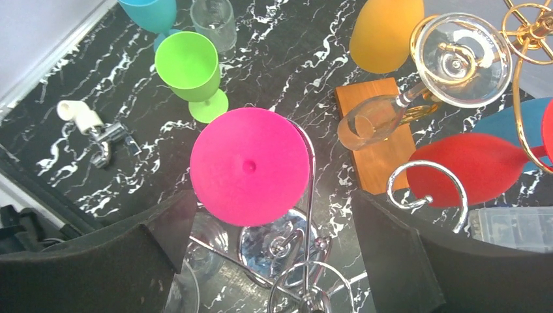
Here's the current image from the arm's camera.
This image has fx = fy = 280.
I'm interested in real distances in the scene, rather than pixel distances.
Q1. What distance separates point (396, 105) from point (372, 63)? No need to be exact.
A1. 12cm

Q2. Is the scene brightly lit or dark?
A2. Brightly lit.

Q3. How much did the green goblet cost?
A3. Can't tell from the photo.

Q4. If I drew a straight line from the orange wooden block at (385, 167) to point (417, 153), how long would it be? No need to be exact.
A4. 18cm

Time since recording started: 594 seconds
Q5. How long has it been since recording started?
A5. 594 seconds.

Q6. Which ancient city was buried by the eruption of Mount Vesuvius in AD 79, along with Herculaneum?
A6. Pompeii was buried by that eruption.

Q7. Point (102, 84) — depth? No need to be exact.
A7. 53cm

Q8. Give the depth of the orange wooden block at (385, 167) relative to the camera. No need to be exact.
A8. 51cm

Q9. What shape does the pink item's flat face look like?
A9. Round, like a circle.

